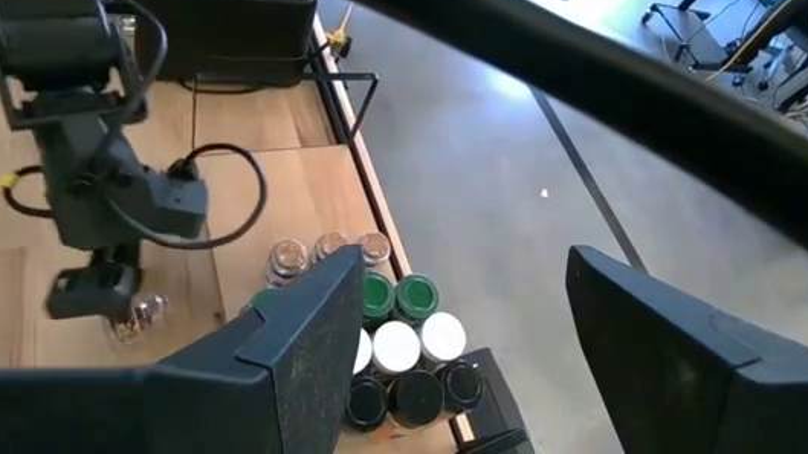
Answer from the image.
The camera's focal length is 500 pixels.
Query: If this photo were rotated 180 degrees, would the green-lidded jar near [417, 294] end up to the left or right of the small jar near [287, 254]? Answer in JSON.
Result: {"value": "left"}
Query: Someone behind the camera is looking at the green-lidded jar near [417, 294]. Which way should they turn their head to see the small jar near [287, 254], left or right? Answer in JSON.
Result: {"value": "left"}
